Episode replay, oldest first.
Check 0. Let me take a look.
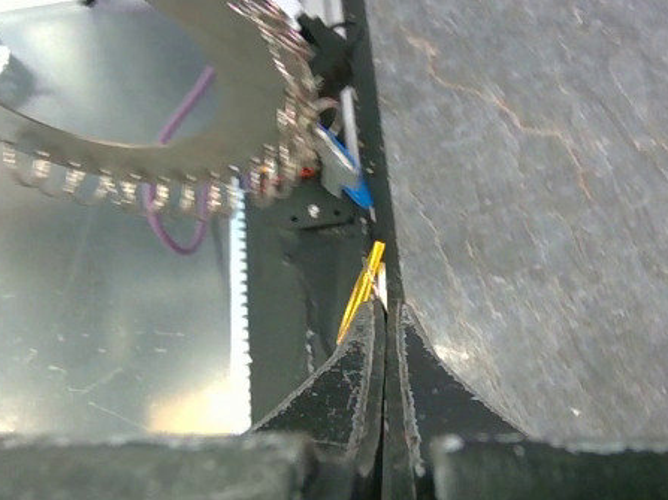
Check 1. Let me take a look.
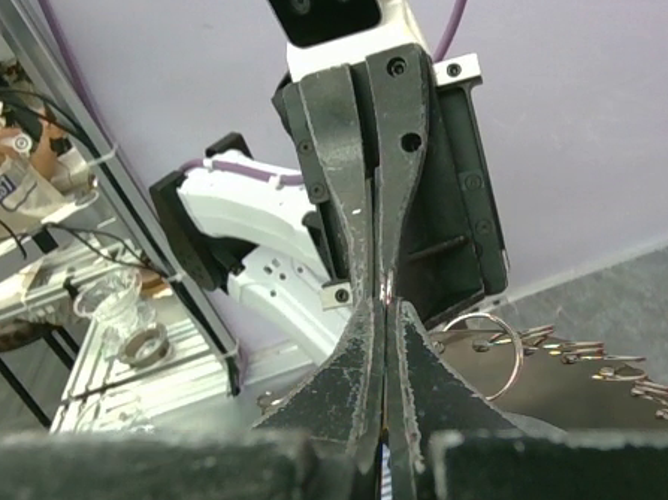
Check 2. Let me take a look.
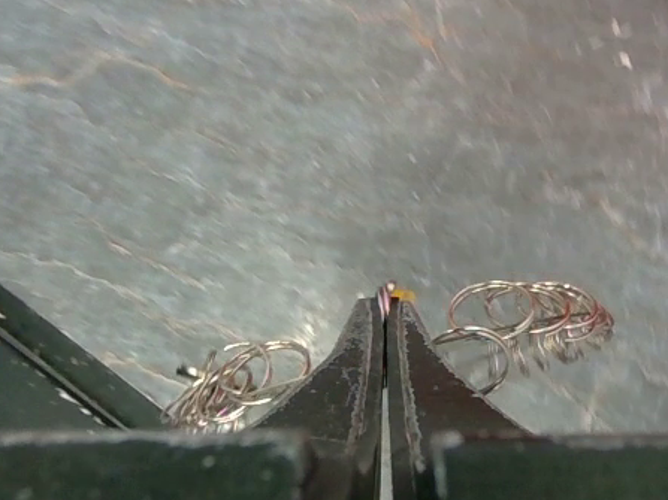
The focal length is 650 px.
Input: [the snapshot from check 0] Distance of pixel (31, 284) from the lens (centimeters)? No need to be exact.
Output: Roughly 63 cm.
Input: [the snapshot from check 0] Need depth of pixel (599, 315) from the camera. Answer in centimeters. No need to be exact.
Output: Roughly 53 cm.
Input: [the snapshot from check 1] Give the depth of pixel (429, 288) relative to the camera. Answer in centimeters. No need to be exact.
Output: Roughly 23 cm.
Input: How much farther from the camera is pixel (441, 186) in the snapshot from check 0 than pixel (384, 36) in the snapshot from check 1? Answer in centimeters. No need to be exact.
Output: 35 cm.
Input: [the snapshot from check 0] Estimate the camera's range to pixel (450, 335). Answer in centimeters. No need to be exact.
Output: Roughly 55 cm.
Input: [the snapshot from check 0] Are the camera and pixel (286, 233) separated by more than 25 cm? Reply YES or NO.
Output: YES.
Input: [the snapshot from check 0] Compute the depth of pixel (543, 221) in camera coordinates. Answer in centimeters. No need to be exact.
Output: Roughly 58 cm.
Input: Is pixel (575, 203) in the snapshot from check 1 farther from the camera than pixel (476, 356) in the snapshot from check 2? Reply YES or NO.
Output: YES.
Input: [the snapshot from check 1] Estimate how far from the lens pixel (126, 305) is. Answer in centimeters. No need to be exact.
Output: Roughly 111 cm.
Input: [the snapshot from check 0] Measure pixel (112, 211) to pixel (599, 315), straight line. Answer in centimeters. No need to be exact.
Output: Roughly 47 cm.
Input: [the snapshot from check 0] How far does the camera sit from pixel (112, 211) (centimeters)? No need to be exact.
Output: Roughly 65 cm.
